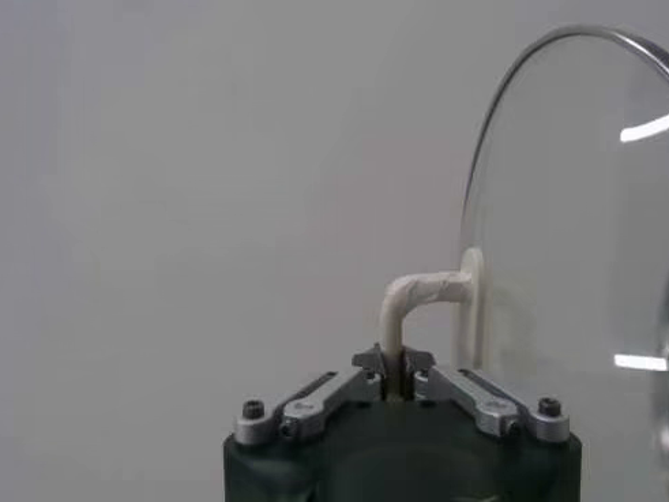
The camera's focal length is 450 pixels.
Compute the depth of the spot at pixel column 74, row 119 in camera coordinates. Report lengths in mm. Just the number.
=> 722
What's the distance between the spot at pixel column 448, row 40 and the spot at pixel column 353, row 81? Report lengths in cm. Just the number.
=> 13.4
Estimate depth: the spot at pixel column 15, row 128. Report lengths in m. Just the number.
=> 0.758
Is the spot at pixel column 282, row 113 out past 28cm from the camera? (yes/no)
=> yes
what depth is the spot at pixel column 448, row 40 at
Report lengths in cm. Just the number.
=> 57.1
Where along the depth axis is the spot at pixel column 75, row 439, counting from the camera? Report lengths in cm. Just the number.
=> 63.0
